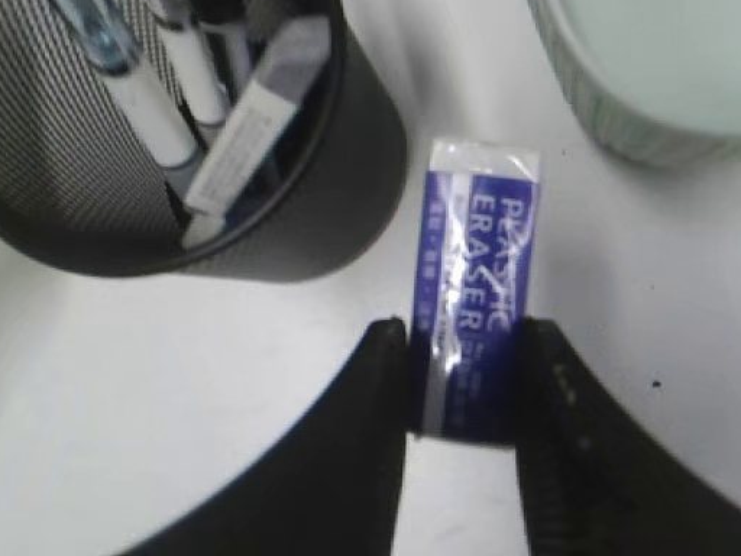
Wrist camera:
How wide should I open the fingers to get around the blue-sleeved eraser?

around 0.7 inches

How far does the blue-sleeved eraser lie from the point of view of this shot?

around 4.7 inches

What's the span of the blue-sleeved eraser along its longest direction?

around 1.9 inches

